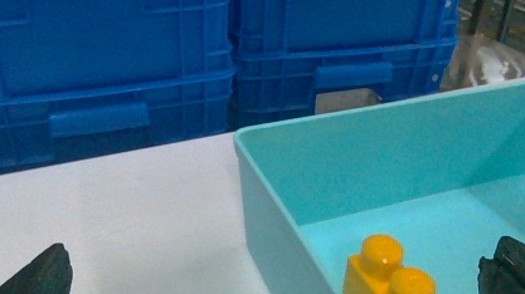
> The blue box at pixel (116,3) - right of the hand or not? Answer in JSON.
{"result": false}
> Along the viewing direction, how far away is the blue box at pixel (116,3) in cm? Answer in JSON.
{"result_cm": 48.9}
